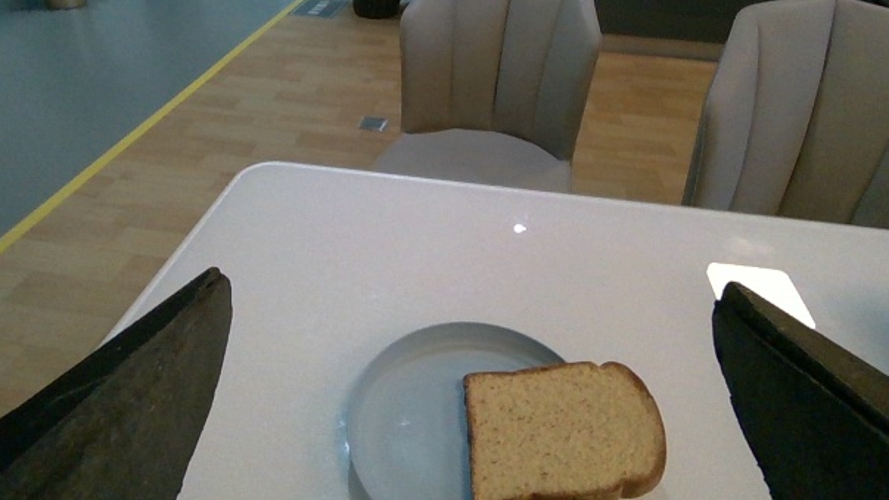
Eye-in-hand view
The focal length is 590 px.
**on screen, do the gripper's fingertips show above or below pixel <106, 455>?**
above

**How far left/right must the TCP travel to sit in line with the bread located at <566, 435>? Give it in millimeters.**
right by 101 mm

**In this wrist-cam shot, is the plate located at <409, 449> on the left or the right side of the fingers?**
left

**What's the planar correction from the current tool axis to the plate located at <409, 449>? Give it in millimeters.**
left by 14 mm; down by 343 mm

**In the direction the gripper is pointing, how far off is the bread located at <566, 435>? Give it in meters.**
0.194 m

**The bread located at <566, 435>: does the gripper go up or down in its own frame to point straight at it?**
down

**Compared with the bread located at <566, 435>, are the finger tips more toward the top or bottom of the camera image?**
top

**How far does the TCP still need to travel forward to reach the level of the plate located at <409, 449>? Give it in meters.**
0.206 m

